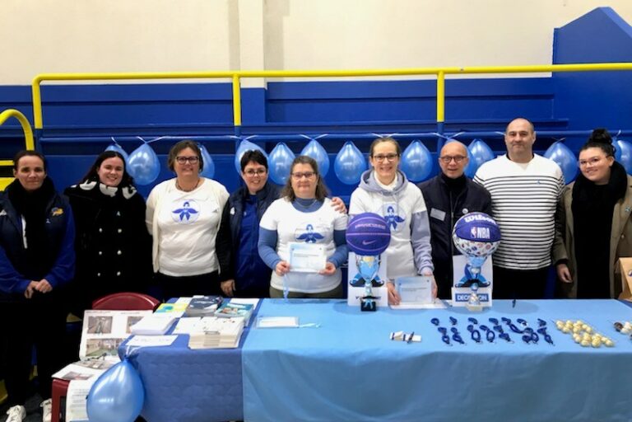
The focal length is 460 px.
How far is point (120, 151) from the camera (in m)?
3.20
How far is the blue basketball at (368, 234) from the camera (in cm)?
189.5
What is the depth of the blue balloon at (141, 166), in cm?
318.7
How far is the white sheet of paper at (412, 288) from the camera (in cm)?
206.2
